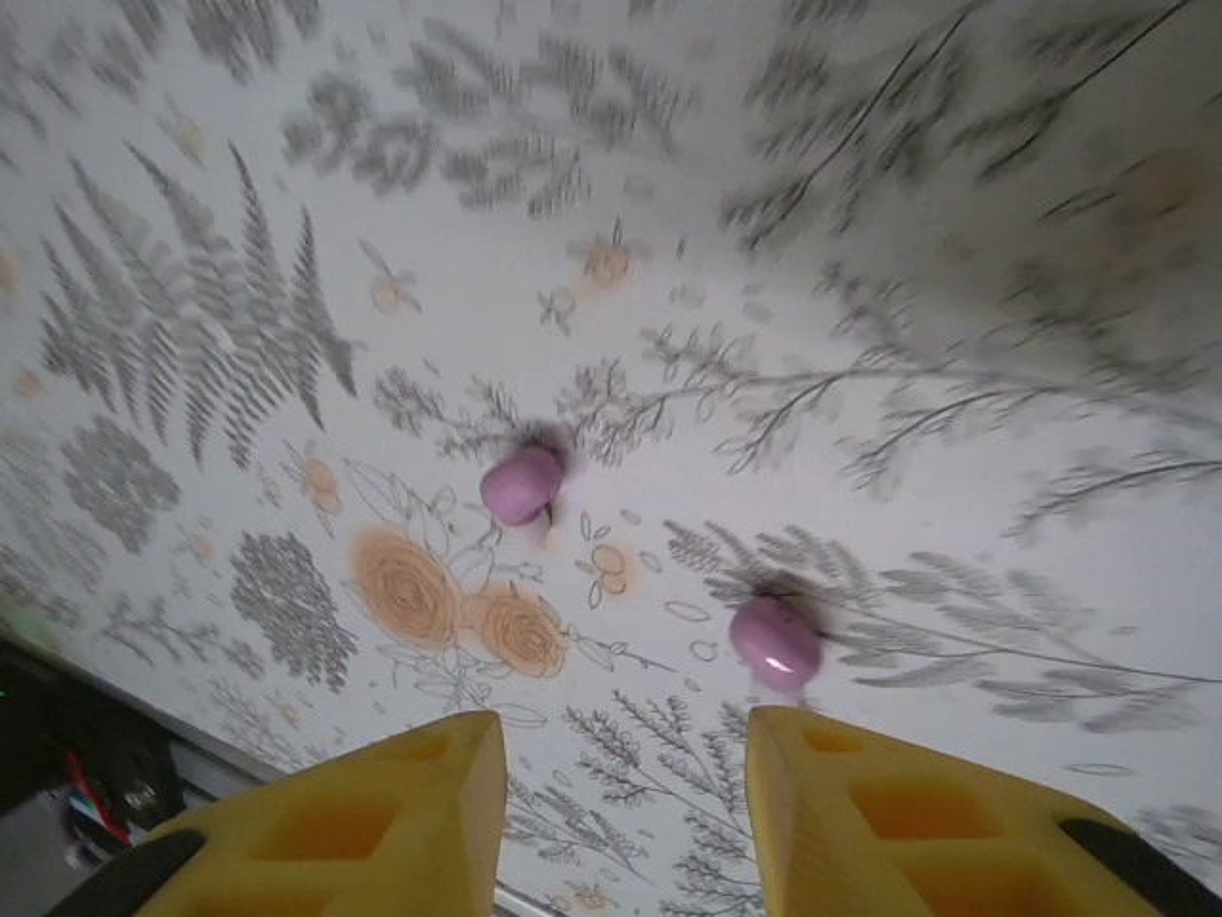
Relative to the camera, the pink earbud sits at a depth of 17.5 cm.
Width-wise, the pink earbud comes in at 2.0 cm.
